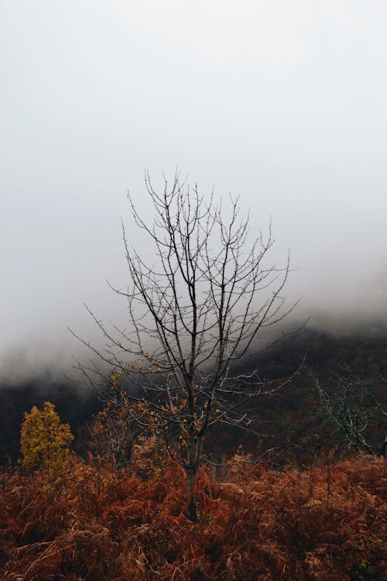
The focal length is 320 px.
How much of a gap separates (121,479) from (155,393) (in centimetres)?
177

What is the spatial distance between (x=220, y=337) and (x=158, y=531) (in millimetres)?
2676

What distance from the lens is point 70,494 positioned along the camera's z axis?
214 inches

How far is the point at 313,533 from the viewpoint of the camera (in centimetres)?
427

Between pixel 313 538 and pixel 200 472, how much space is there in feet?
8.46

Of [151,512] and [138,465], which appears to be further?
[138,465]

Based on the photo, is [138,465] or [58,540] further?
[138,465]

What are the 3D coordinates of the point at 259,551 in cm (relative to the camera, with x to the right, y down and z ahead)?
(78, 309, 384)

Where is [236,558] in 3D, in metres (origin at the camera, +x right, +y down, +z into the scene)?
(0.49, 3.06, 3.72)

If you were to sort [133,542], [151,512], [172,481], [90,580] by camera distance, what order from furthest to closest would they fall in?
[172,481] → [151,512] → [133,542] → [90,580]

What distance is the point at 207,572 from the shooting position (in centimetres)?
363

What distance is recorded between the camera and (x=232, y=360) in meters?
5.13

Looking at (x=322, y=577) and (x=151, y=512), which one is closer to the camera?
(x=322, y=577)

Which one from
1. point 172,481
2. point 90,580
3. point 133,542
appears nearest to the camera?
point 90,580

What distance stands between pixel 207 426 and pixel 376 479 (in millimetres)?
3706

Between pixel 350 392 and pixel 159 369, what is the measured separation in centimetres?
1665

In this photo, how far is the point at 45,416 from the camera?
5269cm

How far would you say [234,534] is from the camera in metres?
4.26

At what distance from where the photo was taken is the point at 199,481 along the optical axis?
5.95 meters

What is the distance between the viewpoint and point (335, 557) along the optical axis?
3.86m

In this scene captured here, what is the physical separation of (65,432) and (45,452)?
3824 millimetres

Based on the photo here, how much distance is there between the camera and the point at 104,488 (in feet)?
18.4

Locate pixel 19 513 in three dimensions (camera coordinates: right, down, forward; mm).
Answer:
(-2371, 3037, 4426)
